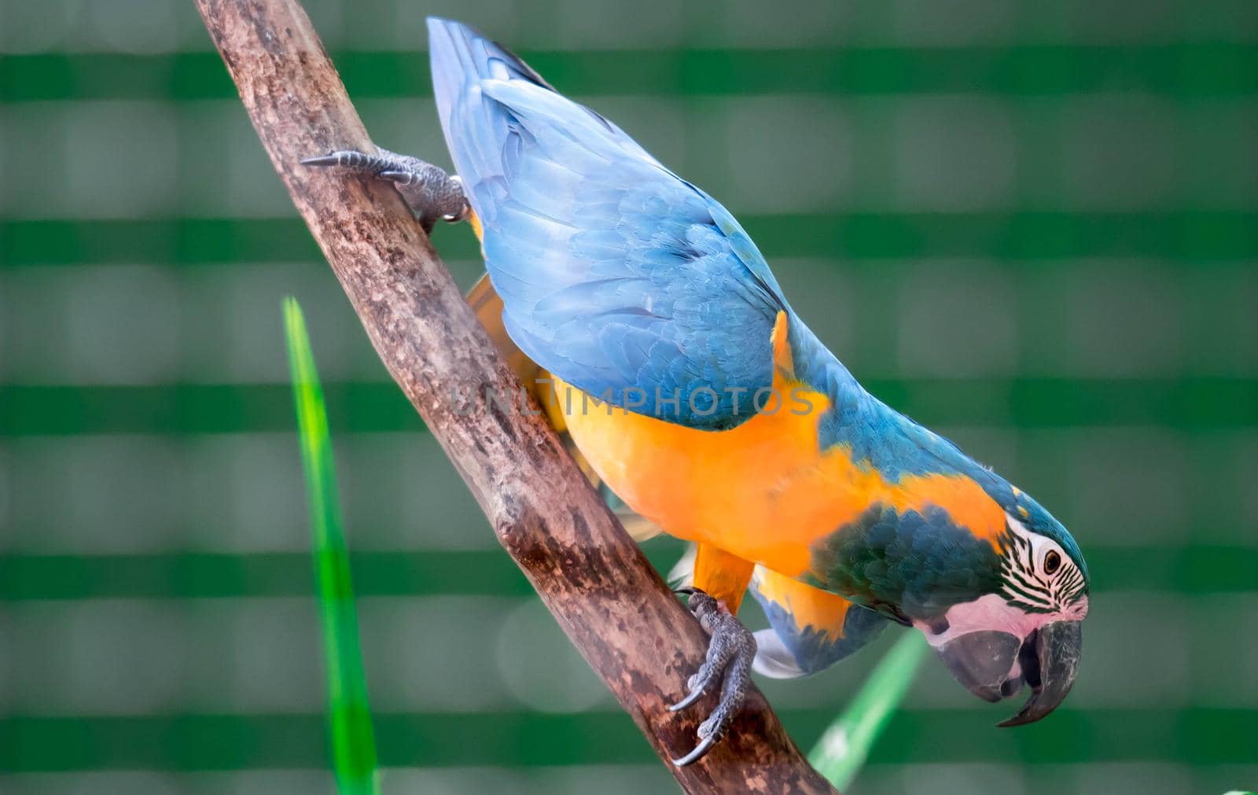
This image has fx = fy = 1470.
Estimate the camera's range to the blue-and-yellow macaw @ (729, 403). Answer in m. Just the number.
0.648
